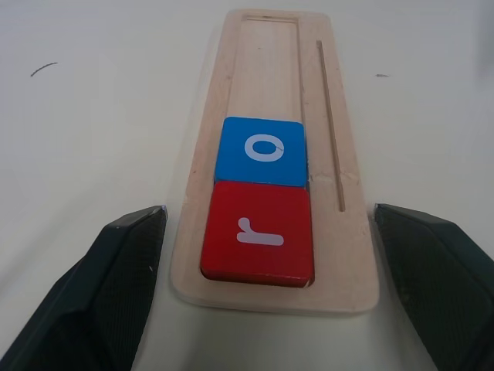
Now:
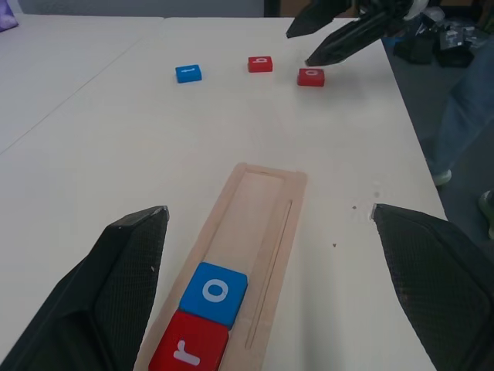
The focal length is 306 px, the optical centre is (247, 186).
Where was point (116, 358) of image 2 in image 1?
on the gripper
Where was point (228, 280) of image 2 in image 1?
moved
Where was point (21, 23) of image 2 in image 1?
out of view
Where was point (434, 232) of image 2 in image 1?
on the gripper
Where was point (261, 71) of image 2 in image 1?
out of view
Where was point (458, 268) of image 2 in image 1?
on the gripper
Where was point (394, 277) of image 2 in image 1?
on the gripper
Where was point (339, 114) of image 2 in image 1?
out of view
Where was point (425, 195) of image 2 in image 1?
out of view
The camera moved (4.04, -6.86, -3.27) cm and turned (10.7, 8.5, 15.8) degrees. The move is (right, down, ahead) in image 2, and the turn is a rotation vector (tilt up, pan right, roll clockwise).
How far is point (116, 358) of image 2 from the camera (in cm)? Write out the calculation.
Same point in image 1: it moves with the camera, so can't triangulate
Estimated depth ≈ 6.4 cm
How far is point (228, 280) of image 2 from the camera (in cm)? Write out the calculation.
Same point in image 1: it moved, so can't triangulate
Estimated depth ≈ 16.5 cm
